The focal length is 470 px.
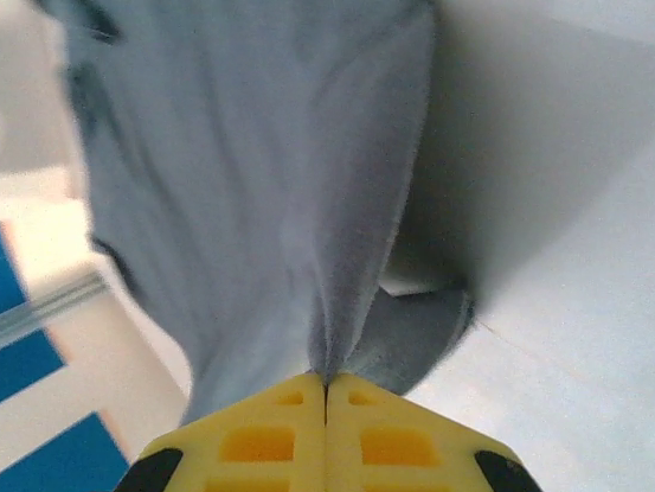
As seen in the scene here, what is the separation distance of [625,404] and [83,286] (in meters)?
0.981

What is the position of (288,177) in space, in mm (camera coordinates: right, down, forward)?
(-26, -45, 302)

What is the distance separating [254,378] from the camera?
41.0cm

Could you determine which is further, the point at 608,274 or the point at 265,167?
the point at 265,167

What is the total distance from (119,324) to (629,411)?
928 millimetres

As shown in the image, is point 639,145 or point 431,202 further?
point 431,202

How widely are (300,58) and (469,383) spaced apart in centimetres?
21.9

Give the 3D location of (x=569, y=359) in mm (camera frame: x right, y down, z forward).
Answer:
(120, 56, 233)

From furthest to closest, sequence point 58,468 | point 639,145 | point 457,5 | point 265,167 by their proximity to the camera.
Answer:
point 58,468, point 265,167, point 457,5, point 639,145

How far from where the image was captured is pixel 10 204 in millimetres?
701

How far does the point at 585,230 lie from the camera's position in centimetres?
19.9

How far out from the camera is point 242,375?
41.9 cm

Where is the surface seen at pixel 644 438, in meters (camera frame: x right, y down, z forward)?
(0.150, 0.091, 0.222)

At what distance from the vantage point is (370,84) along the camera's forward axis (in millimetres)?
199

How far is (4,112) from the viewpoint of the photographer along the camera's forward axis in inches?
23.26

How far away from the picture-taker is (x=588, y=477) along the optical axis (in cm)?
25.7

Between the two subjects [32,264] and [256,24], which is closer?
[256,24]

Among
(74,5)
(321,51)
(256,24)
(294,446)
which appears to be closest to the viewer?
(294,446)

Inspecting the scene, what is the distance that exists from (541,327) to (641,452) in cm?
7.3

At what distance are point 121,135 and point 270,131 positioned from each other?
250mm

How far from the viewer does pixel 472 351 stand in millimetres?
278

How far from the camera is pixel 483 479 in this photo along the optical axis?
0.194 ft

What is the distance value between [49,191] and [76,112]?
274mm
